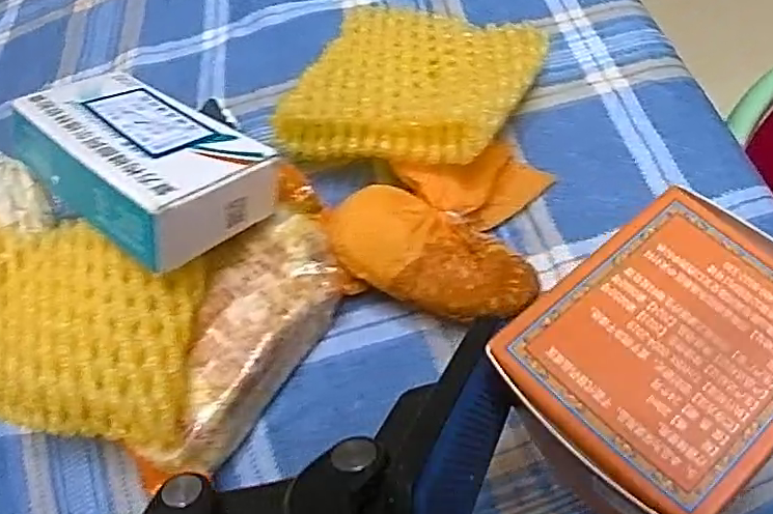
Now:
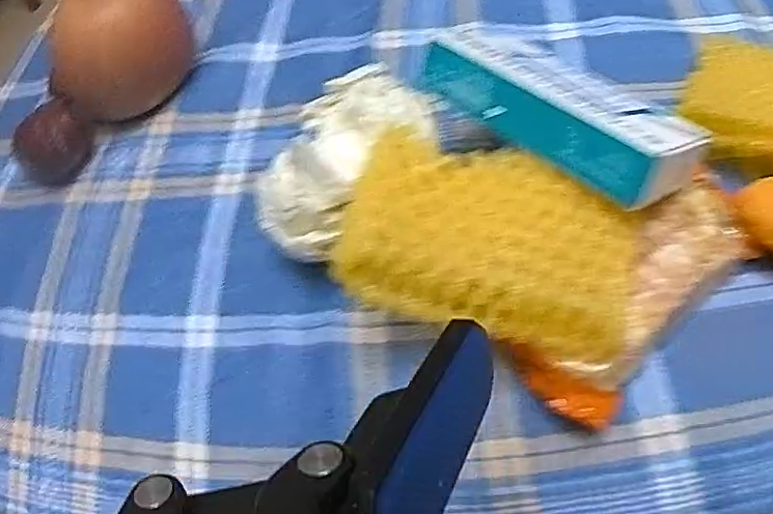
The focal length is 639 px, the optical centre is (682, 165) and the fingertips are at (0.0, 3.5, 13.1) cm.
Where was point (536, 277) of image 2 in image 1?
[70, 373]
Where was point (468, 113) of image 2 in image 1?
[46, 182]
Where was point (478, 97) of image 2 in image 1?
[45, 165]
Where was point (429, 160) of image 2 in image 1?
[6, 248]
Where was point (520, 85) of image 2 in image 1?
[64, 146]
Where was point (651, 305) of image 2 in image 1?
[215, 376]
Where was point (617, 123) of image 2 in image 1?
[136, 174]
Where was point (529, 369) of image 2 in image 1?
[131, 457]
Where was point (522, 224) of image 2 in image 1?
[66, 311]
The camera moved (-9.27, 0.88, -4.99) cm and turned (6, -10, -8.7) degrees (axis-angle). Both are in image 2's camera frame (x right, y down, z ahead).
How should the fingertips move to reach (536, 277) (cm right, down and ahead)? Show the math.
In image 1: (70, 373)
Lens distortion: too large to triangulate
Estimated depth ≈ 15.8 cm
Right of the camera ≈ -3.7 cm
Down from the camera ≈ 2.9 cm
From the fingertips = (right, down, depth) − fingertips = (-3.7, 2.9, 15.8) − (0.0, 3.5, 13.1) = (-3.7, -0.6, 2.7) cm
Between the fingers? no
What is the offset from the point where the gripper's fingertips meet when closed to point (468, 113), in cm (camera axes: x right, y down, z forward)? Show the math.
In image 1: (46, 182)
Lens distortion: too large to triangulate
Estimated depth ≈ 19.2 cm
Right of the camera ≈ -6.7 cm
Down from the camera ≈ -1.6 cm
From the fingertips = (right, down, depth) − fingertips = (-6.7, -1.6, 19.2) − (0.0, 3.5, 13.1) = (-6.7, -5.1, 6.1) cm
Between the fingers? no
